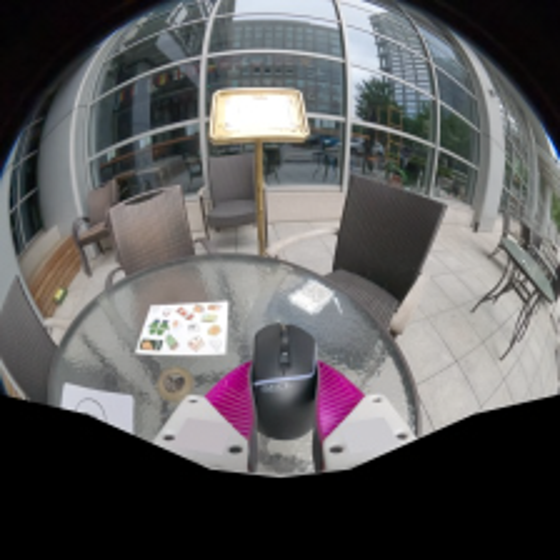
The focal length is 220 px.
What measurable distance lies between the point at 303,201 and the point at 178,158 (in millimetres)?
1807

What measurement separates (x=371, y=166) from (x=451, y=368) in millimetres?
2861

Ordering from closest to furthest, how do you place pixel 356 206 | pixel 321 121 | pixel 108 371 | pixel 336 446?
pixel 336 446 < pixel 108 371 < pixel 356 206 < pixel 321 121

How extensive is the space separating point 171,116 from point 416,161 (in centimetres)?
371.7

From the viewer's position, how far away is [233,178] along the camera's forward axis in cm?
217.5

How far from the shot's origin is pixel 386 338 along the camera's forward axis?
425mm

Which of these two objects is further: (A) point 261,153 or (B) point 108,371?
(A) point 261,153

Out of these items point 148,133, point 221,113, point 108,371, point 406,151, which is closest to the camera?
point 108,371

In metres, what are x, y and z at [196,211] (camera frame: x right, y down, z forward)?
(-1.124, -0.908, 2.678)

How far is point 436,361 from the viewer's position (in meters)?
1.131

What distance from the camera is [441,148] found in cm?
230.2

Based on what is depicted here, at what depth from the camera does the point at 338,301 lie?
1.715ft

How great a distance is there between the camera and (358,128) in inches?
92.66

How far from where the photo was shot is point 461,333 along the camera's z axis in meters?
1.270

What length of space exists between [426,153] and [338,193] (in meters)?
1.952

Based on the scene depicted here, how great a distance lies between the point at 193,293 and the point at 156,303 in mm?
110

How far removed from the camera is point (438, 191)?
3053mm

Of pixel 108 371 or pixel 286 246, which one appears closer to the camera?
pixel 108 371

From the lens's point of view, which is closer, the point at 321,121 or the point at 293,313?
the point at 293,313

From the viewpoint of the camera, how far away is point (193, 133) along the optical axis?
2164 millimetres

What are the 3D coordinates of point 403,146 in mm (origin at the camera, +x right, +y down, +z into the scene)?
(1953, -2106, 2555)

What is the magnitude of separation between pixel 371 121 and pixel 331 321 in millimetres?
3159

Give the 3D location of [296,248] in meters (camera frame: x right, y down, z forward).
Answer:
(0.165, -0.318, 2.264)
